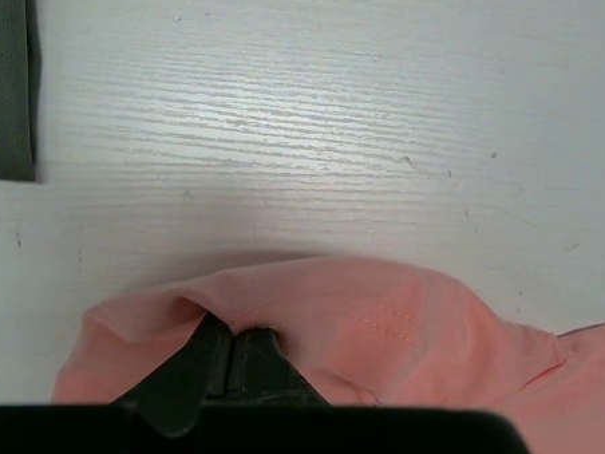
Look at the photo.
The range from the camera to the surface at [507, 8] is 224 millimetres.
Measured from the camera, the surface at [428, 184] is 226 millimetres away.
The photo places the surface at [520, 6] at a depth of 224 millimetres.
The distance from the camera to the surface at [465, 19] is 221 millimetres.
